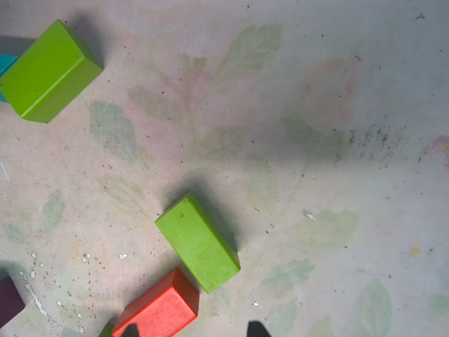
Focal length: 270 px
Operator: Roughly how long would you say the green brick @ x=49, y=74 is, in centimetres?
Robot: 6.3 centimeters
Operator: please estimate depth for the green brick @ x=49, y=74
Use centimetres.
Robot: 17.8 centimeters
